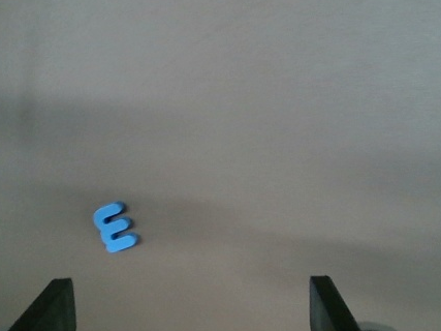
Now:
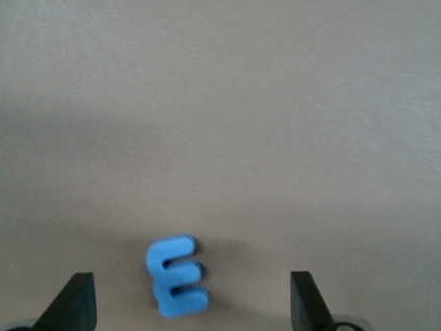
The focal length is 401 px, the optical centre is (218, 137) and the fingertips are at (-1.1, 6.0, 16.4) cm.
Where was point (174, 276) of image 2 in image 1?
[112, 227]
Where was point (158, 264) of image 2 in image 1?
[101, 221]
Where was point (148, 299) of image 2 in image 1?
[100, 243]
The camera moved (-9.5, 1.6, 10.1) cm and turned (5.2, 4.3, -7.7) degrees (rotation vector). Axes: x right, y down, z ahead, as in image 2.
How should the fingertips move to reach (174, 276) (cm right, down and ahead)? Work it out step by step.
Match in image 1: (112, 227)
Lens distortion: small
Corrected for the turn = (112, 227) rotated by (-5.2, -4.3, 7.7) degrees = (62, 251)
Disparity in x = 62 - 174 = -112 px
Pixels from centre = 62 - 218 = -156 px
Depth = (focal length · move right - pixels from centre · move ahead) / disparity = (401 · (-9.5) - (-156) · 10.1) / (-112) = (-3809.5 - (-1575.6)) / (-112) = -2233.9 / (-112) = 19.9 cm
Right of the camera = (x - centre x) · depth / focal length = (174 - 218) · 19.9 / 401 = -2.2 cm
Down from the camera = (y - centre y) · depth / focal length = (276 - 137) · 19.9 / 401 = 6.9 cm
From the fingertips = (right, down, depth) - fingertips = (-2.2, 6.9, 19.9) - (-1.1, 6.0, 16.4) = (-1.1, 0.9, 3.5) cm
Would closing now pinch that exact spot? no
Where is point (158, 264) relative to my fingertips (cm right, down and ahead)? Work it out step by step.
Match in image 1: (101, 221)
Lens distortion: small
Corrected for the turn = (101, 221) rotated by (-5.2, -4.3, 7.7) degrees = (51, 243)
Disparity in x = 51 - 158 = -107 px
Pixels from centre = 51 - 218 = -167 px
Depth = (focal length · move right - pixels from centre · move ahead) / disparity = (401 · (-9.5) - (-167) · 10.1) / (-107) = (-3809.5 - (-1686.7)) / (-107) = -2122.8 / (-107) = 19.8 cm
Right of the camera = (x - centre x) · depth / focal length = (158 - 218) · 19.8 / 401 = -3.0 cm
Down from the camera = (y - centre y) · depth / focal length = (264 - 137) · 19.8 / 401 = 6.3 cm
From the fingertips = (right, down, depth) - fingertips = (-3.0, 6.3, 19.8) - (-1.1, 6.0, 16.4) = (-1.9, 0.3, 3.4) cm
Would closing now pinch that exact spot? no
